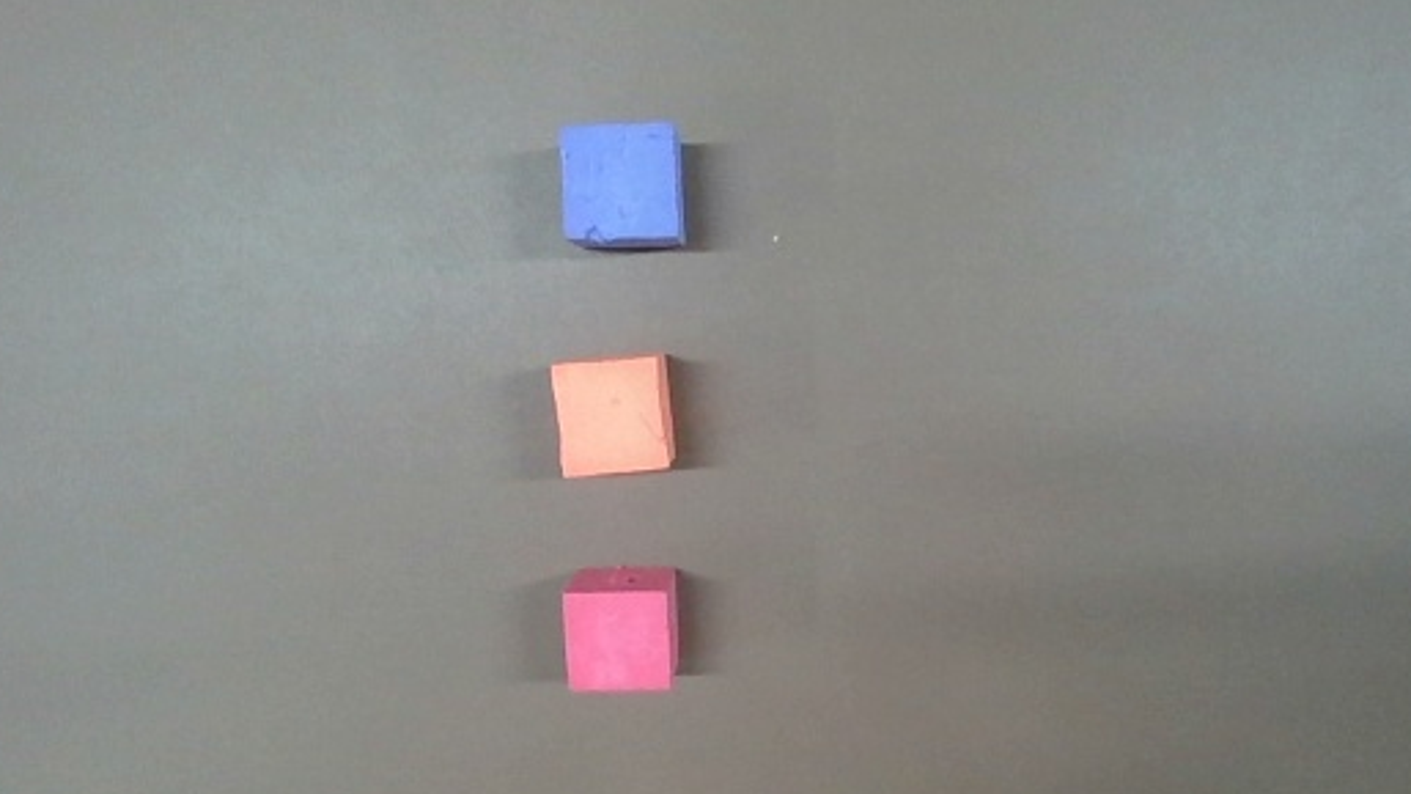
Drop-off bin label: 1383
**Question:** What's the as-the-crow-flies distance from the orange block @ (610, 416) to the purple-blue cube @ (624, 188)? A rough figure will do.
**Answer:** 5 inches.

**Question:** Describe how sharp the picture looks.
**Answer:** Slightly soft and grainy.

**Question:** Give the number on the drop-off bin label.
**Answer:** 1383

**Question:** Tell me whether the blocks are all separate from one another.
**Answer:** Yes, they're all separate.

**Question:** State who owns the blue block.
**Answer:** Can't tell from the photo.

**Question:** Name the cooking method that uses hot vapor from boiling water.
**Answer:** Steaming.

